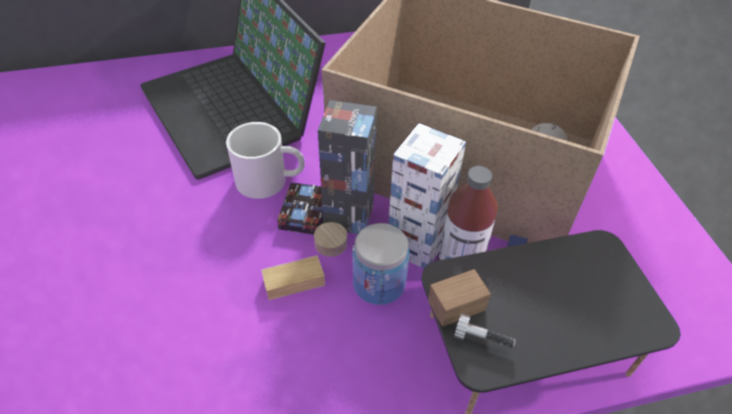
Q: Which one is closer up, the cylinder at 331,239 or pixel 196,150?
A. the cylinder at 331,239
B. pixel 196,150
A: A
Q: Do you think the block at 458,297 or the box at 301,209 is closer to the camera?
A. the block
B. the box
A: A
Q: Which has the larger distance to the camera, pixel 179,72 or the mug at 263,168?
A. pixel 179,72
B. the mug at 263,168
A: A
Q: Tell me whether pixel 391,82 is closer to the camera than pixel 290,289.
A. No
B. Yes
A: A
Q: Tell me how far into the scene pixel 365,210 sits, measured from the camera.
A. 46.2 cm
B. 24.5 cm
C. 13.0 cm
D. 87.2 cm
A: D
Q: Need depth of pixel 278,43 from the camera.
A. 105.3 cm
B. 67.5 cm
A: A
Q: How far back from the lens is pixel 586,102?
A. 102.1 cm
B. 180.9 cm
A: A
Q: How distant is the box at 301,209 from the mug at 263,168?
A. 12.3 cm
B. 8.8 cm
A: B
